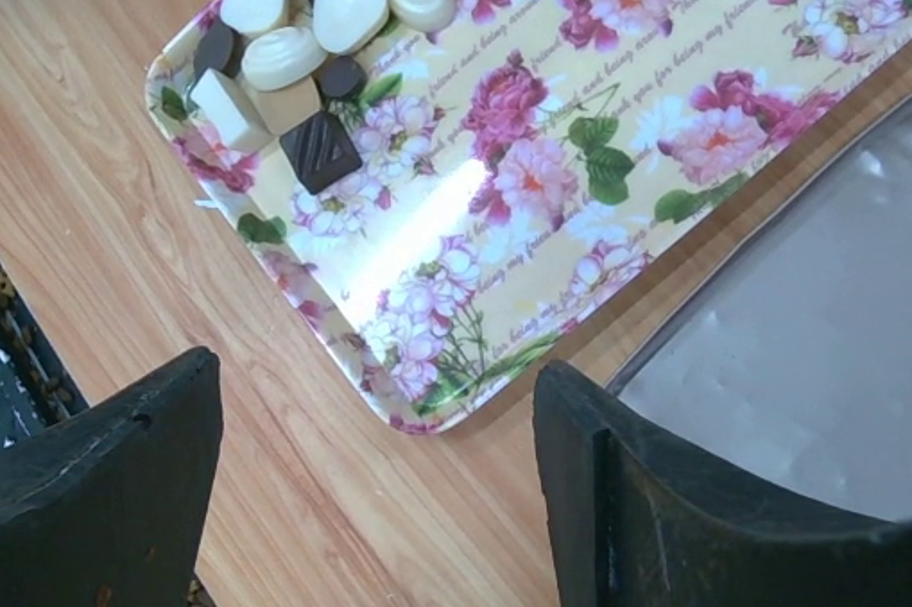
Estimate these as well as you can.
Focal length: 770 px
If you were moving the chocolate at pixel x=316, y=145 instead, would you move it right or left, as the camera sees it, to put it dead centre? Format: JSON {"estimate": "right"}
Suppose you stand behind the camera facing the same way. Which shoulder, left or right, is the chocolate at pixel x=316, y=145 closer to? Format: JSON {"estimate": "left"}
